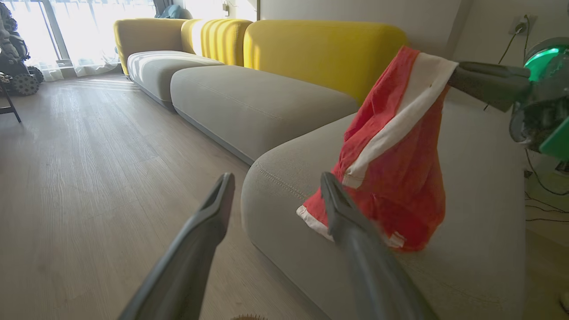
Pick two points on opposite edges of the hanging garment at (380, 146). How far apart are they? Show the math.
Physical size: about 10.3 cm
Edge pixels: (343, 143), (437, 151)
Apparent size = sqrt((437 - 343)^2 + (151 - 143)^2) = 94 px
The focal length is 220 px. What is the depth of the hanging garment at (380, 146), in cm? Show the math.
Depth = focal length * physical size / apparent size = 220 * 10.3 / 94 = 24.1 cm
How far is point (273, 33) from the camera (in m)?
1.471
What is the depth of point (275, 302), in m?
0.575
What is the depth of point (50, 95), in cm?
205.1
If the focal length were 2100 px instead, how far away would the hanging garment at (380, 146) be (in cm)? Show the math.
Depth = focal length * physical size / apparent size = 2100 * 10.3 / 94 = 230.1 cm
